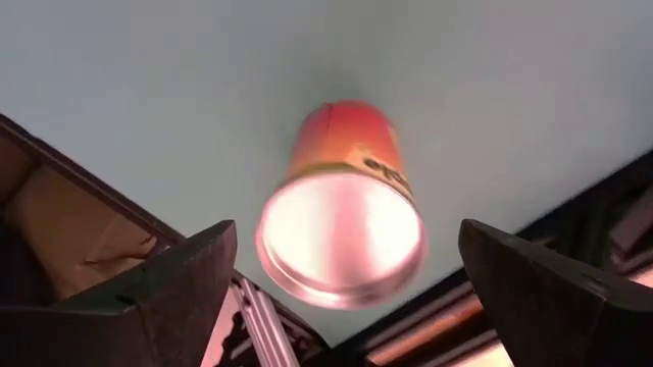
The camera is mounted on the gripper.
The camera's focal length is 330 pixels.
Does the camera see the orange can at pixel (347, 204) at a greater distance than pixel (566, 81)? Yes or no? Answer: no
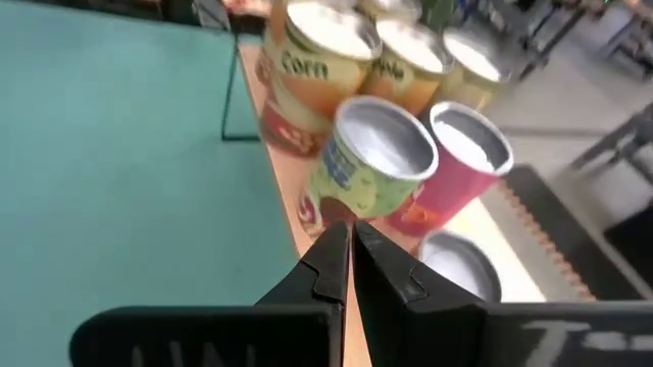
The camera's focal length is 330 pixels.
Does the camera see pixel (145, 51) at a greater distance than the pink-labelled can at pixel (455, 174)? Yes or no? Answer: yes
